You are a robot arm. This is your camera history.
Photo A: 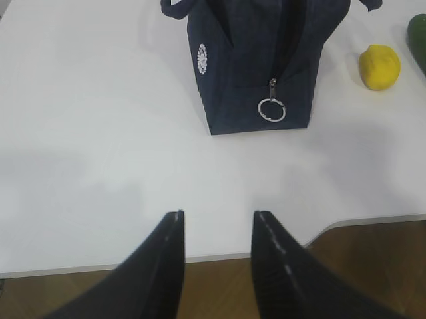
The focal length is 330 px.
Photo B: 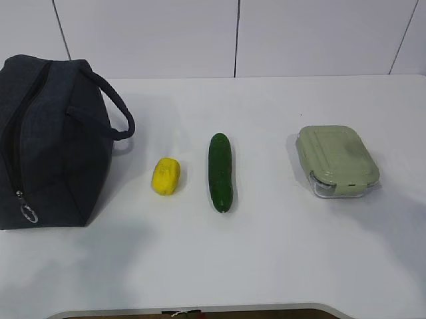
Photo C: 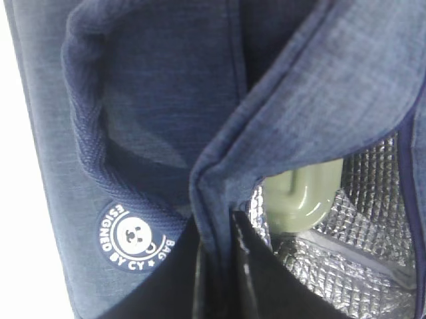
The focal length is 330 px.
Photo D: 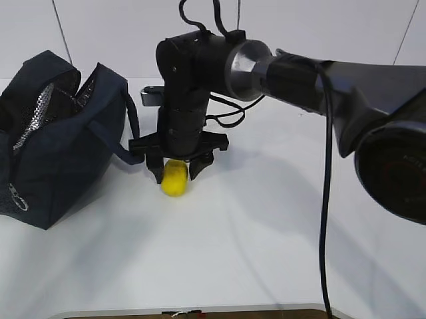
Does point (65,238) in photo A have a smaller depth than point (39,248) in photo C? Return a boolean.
false

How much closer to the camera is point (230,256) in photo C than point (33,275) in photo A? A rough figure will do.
9 inches

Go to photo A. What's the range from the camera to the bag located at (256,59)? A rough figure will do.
13 inches

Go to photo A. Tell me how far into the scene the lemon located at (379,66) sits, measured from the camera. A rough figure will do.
17 inches

